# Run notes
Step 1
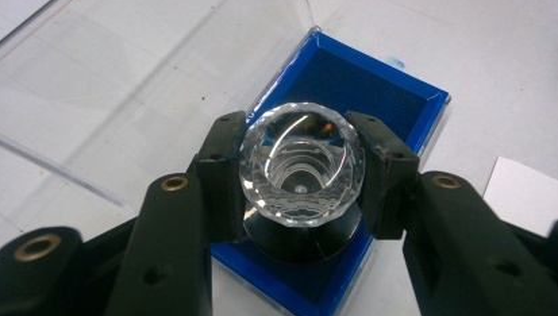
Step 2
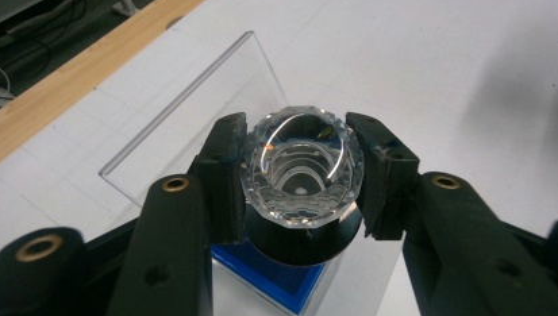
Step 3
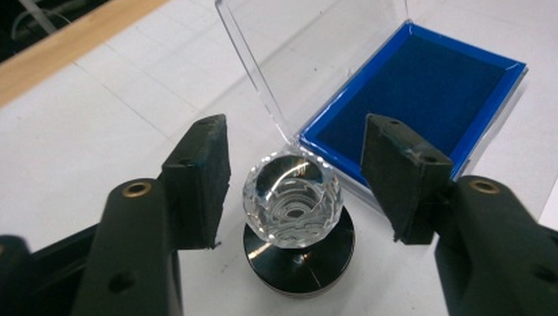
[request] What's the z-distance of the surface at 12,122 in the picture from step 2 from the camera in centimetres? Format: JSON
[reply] {"answer_cm": 32.7}
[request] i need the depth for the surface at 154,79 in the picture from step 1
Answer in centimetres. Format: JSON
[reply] {"answer_cm": 18.2}
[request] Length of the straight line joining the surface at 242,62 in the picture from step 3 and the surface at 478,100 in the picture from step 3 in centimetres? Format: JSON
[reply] {"answer_cm": 16.5}
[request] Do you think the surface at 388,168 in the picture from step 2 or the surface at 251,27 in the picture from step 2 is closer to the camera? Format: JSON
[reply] {"answer": "surface at 388,168 in the picture from step 2"}
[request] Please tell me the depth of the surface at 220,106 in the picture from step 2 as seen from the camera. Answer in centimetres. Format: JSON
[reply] {"answer_cm": 29.3}
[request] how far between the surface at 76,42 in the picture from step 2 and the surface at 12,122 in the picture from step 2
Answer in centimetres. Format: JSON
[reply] {"answer_cm": 149.6}
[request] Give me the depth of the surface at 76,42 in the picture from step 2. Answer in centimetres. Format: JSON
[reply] {"answer_cm": 150.0}
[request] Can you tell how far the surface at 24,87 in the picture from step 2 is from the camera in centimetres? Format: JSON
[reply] {"answer_cm": 134.1}
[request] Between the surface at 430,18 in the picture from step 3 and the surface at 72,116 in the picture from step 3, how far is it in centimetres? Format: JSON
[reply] {"answer_cm": 30.0}
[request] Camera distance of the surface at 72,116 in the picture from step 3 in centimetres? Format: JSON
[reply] {"answer_cm": 22.8}
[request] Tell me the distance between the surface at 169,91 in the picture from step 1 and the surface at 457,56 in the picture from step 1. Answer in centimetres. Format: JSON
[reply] {"answer_cm": 18.0}
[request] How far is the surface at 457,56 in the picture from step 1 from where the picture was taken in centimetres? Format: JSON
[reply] {"answer_cm": 18.1}
